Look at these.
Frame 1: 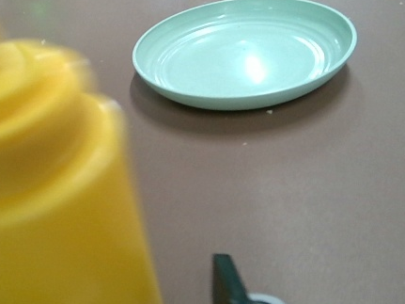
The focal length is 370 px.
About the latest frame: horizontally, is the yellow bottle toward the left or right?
left

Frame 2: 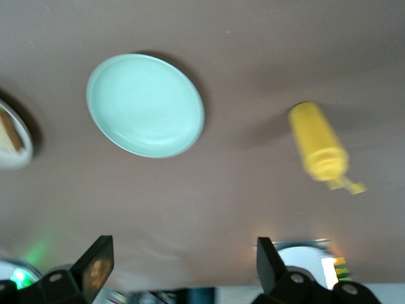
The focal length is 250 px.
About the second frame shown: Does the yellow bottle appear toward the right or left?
right

